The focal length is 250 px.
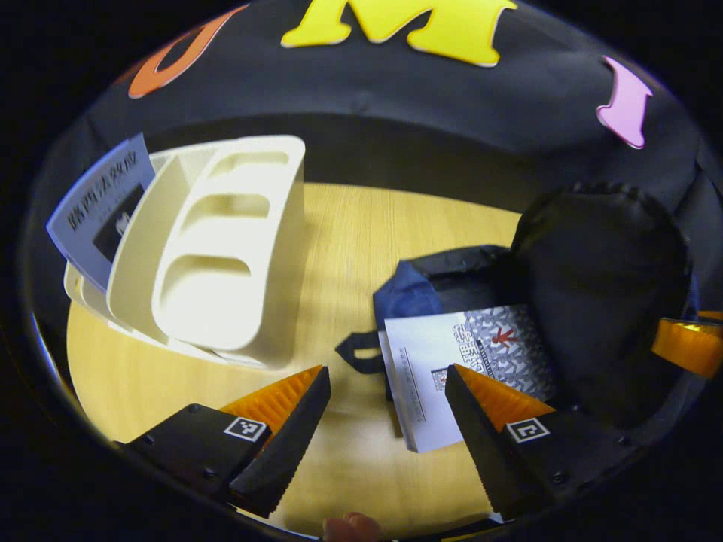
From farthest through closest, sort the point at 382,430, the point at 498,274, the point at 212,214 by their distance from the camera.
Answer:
the point at 498,274 → the point at 382,430 → the point at 212,214

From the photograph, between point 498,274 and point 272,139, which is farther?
point 498,274

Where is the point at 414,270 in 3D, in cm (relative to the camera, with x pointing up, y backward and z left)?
(0.1, -31.2, -7.1)

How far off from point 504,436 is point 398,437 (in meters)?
0.229

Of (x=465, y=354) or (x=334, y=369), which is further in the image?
(x=334, y=369)

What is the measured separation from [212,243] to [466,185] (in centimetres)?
45.9

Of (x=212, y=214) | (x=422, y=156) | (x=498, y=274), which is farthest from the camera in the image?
(x=422, y=156)

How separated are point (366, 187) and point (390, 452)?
1.681 feet

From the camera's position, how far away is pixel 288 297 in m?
0.243

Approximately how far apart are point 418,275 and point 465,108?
314 mm

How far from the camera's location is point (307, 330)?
293 mm

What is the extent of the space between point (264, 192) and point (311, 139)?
240mm

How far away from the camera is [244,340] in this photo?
143 mm

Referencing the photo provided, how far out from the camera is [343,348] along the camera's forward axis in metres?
0.279

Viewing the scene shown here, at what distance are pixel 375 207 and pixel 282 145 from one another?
258 mm

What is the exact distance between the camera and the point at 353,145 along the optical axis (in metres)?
0.363

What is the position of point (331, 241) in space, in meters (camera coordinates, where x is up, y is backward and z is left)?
(0.054, -0.380, 0.049)

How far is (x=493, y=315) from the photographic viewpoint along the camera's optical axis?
243 mm

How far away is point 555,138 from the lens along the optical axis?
0.247m

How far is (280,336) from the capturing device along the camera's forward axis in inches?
8.37

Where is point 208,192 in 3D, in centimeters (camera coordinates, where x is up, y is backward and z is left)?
(8.4, -18.2, 15.0)

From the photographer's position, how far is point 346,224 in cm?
40.4

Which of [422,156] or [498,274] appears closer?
[498,274]
